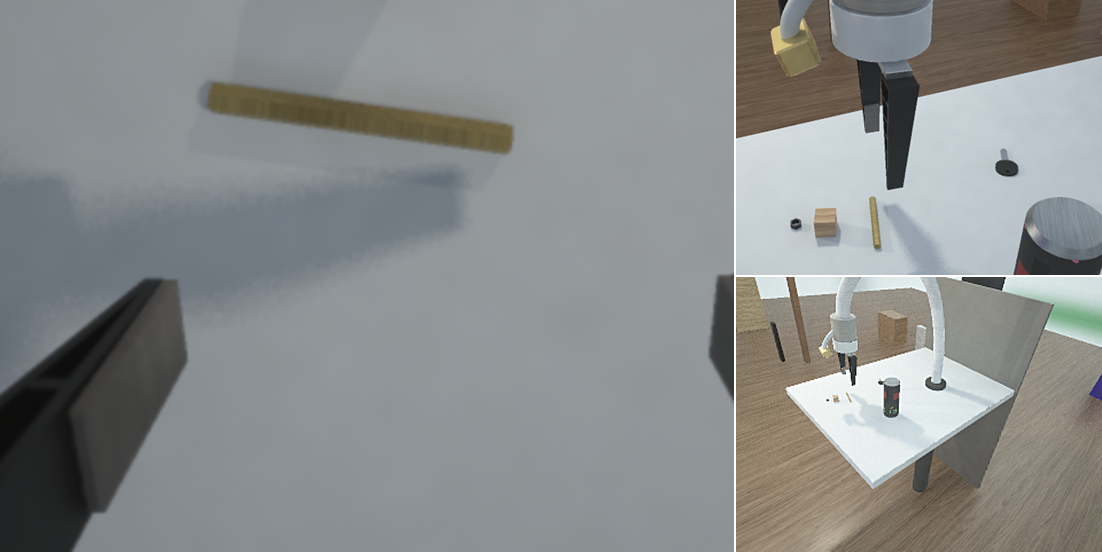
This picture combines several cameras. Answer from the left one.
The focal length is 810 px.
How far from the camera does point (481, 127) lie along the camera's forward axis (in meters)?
0.17

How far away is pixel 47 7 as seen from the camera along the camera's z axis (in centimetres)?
17.1

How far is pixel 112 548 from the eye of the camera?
23.6 cm

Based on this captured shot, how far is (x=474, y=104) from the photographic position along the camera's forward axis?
173mm

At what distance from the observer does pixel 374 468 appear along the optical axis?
21.9 cm
